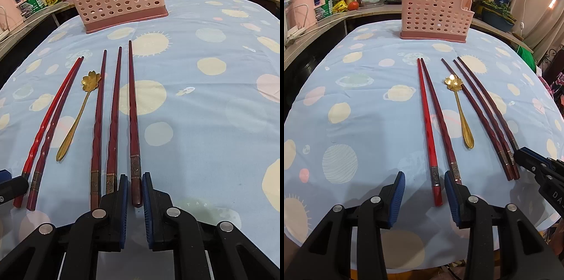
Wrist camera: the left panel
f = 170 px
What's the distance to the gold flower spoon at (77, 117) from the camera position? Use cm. 17.8 cm
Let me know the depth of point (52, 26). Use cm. 54.9 cm
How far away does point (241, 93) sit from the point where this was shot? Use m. 0.146 m
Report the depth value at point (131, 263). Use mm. 96 mm
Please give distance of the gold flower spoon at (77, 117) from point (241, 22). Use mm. 328 mm
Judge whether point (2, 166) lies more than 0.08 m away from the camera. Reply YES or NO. YES
